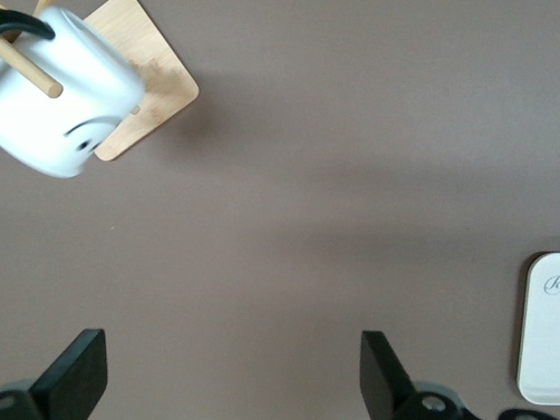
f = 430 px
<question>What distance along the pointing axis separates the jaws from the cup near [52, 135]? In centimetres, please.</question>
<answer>It's 13.2 cm.</answer>
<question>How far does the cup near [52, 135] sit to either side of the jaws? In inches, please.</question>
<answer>5.1 in to the left.</answer>
